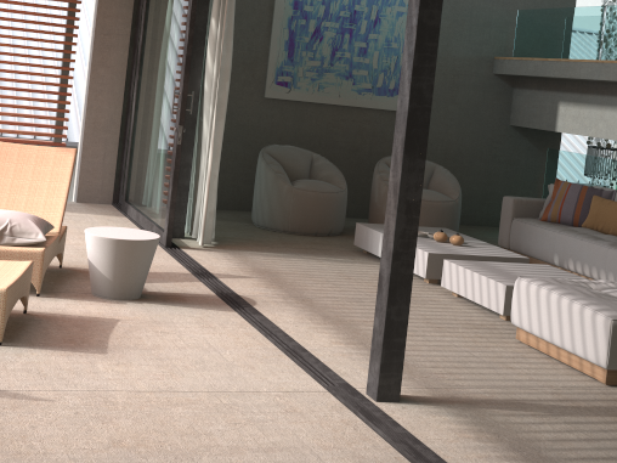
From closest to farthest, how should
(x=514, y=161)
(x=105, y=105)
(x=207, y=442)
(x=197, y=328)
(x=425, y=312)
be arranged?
(x=207, y=442), (x=197, y=328), (x=425, y=312), (x=105, y=105), (x=514, y=161)

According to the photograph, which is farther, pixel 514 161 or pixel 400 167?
pixel 514 161

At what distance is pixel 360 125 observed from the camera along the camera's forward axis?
38.9 ft

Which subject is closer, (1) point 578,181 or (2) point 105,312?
(2) point 105,312

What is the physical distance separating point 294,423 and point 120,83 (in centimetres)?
676

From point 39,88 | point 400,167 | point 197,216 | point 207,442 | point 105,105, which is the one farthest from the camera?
point 39,88

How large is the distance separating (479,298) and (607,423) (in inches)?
93.4

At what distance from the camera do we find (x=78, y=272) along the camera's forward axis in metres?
7.46

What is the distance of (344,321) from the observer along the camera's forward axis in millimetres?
6790

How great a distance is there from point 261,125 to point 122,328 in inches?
222

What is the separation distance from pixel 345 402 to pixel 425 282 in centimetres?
345

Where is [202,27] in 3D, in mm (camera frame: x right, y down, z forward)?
(-907, -1731, 9001)

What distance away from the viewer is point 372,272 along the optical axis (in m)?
8.64

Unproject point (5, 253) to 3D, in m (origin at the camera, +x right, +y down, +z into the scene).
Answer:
(-1.82, 0.13, 6.53)

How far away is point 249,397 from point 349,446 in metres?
0.68

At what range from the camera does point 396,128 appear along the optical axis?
16.7 feet

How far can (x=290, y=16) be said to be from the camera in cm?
1132

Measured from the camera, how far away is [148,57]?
9.98 m

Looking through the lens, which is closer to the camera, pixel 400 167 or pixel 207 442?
pixel 207 442

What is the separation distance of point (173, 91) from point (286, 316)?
9.64ft

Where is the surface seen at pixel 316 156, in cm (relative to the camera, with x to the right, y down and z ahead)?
(8, -77, 1093)

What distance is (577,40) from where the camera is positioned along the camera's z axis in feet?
36.4

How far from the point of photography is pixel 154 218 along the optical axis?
30.3 ft
